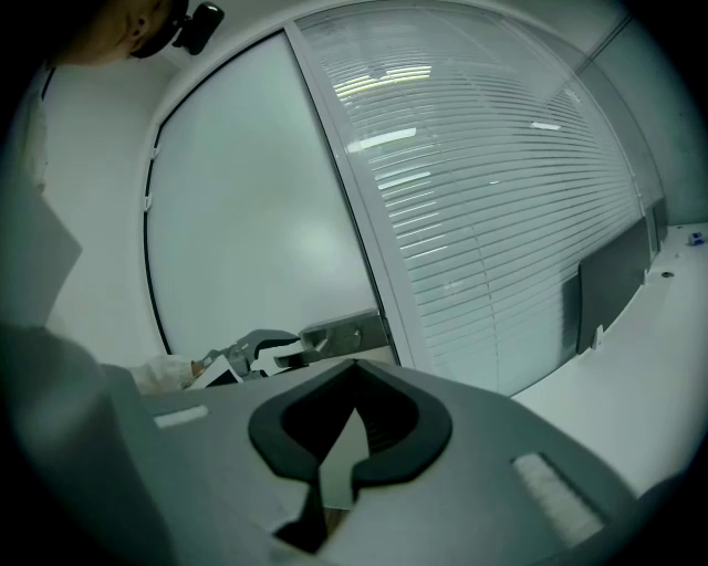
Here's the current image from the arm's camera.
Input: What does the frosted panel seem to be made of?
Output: It seems to be made of frosted glass.
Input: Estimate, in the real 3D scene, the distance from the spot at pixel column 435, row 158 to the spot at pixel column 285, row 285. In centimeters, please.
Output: 39.0
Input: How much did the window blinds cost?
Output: I can't tell the price of the blinds from a photo.
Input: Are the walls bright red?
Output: No, they're pale.
